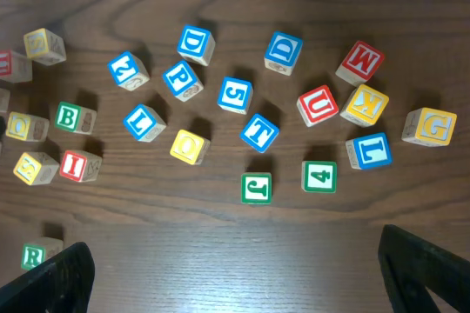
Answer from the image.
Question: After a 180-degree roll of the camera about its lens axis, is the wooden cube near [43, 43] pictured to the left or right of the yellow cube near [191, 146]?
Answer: right

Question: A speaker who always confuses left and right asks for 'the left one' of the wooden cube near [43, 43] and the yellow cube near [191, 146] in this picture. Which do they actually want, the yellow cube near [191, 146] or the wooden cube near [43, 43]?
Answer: the yellow cube

